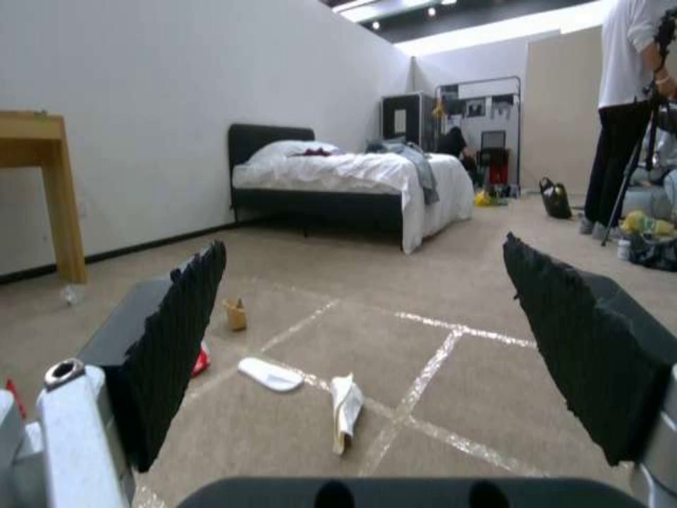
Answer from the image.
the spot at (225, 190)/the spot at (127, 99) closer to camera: spot at (127, 99)
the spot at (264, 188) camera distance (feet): 11
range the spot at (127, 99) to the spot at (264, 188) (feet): 4
